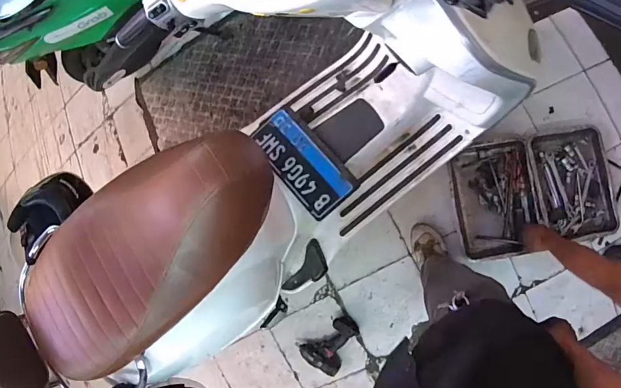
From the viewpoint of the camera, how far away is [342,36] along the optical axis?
1.426 meters

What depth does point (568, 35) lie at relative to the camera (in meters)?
1.176

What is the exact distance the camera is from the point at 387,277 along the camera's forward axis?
130.8 centimetres

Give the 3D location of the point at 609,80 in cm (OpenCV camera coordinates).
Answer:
(105.4, -46.6, 112.2)

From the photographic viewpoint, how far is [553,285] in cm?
116.0

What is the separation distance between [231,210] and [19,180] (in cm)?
195.9

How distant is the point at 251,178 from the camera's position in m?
0.693

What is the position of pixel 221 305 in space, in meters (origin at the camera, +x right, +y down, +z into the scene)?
(-0.181, 0.218, 0.769)

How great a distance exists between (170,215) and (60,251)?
27.1cm

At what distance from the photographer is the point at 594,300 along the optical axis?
109.8 centimetres

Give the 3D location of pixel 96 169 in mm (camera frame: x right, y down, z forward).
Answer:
(-1019, -149, 1720)

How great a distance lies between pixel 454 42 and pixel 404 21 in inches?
2.63

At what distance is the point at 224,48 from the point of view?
1.520m

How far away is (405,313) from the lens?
1.284 metres

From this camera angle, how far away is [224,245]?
0.690m

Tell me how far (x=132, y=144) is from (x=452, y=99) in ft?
4.414

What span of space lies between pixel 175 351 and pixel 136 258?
0.794 feet
